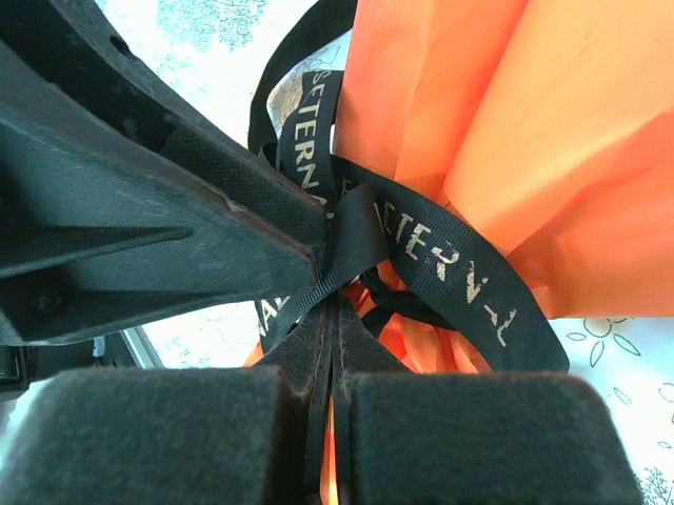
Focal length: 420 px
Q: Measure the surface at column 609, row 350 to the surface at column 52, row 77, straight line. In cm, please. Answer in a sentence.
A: That's roughly 20.9 cm.
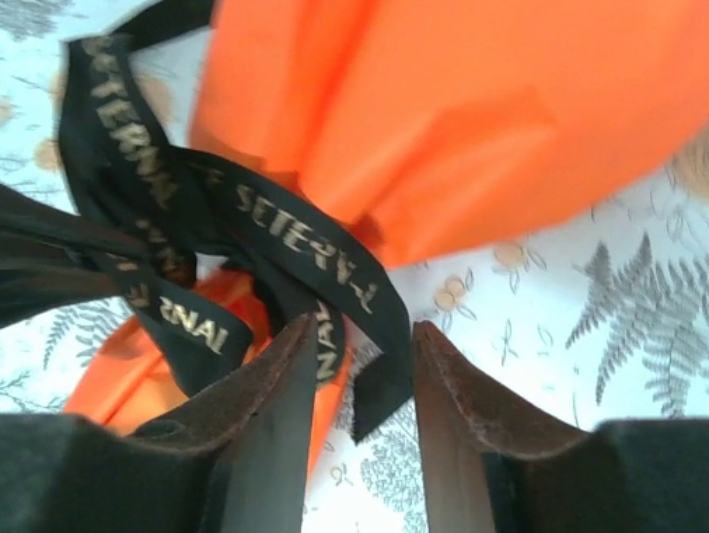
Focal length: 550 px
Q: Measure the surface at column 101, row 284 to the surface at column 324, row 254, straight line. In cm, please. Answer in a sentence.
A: That's roughly 7.4 cm.
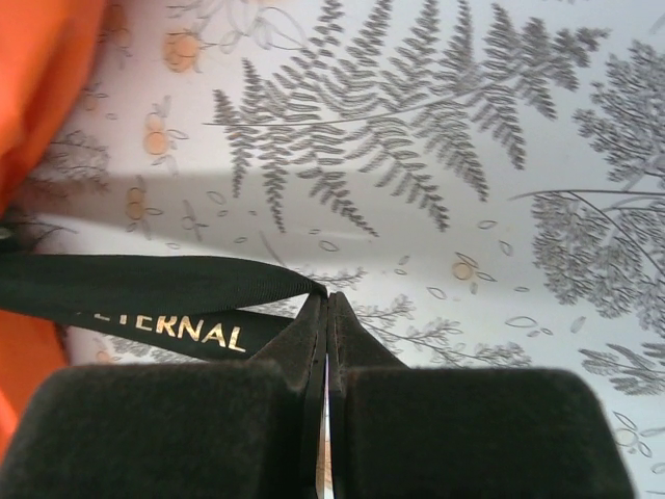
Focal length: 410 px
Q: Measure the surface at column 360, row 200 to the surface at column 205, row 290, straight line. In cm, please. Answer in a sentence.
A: That's roughly 7.6 cm.
